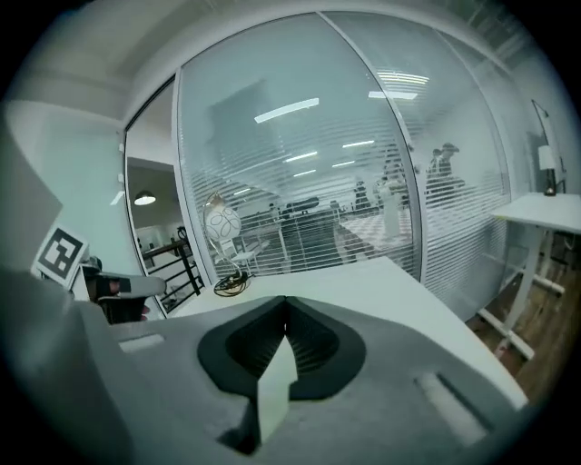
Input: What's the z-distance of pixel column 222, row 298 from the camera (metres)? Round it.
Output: 0.45 metres
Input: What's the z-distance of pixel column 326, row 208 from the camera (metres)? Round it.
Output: 0.51 metres
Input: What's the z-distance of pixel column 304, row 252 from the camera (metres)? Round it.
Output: 0.56 metres
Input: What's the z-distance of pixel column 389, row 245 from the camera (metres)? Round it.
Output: 0.50 metres
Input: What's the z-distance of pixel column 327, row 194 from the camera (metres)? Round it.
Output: 0.50 metres
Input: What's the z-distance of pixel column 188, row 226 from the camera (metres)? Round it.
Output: 0.61 metres
